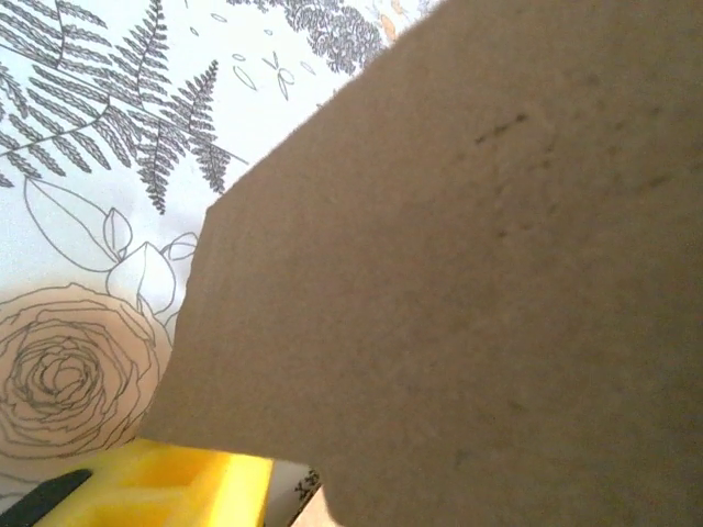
[request] Tell me which of point (174,261) and point (296,75) is more distant from the lens.
Options: point (296,75) | point (174,261)
[reply] point (296,75)
[request] closest to cam between point (282,33) and point (109,237)?
Options: point (282,33) | point (109,237)
[reply] point (109,237)
[request] How far is point (35,40) beyond point (12,313) as seen from the camera in m?
[reply] 0.021 meters
[request] What is the distance between the camera and point (55,395)?
Options: 0.083 meters | 0.164 meters | 0.322 meters
[reply] 0.083 meters
